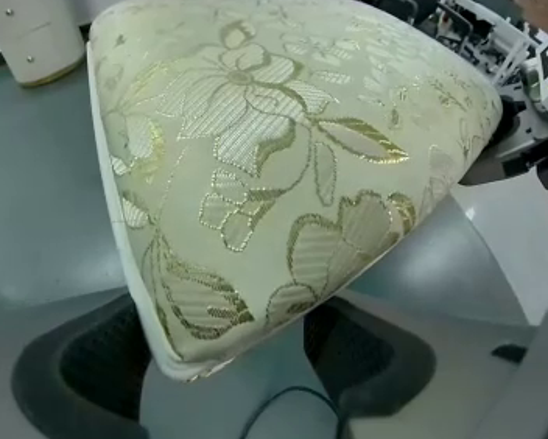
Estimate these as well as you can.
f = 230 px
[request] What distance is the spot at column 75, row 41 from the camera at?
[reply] About 645 millimeters.
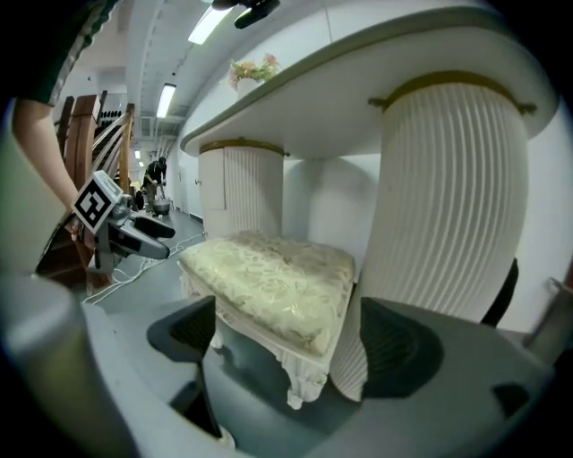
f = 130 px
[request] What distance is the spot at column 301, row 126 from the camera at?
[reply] About 317 millimeters.
